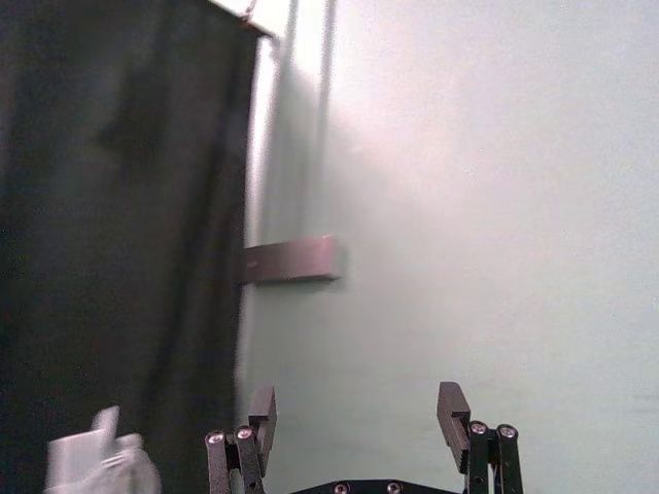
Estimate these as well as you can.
* **the surface at <264, 36> to the surface at <199, 422> straight line:** 1023 millimeters
* **the surface at <182, 210> ↔ the surface at <372, 358> distance:** 537 millimeters
* **camera range to the surface at <171, 45>:** 968 millimeters
* **the surface at <199, 422> depth (from camera):** 871 millimeters
* **farther of the surface at <454, 256> and the surface at <264, 36>:** The surface at <264, 36>
* **the surface at <182, 210> range from camera:** 930 millimeters
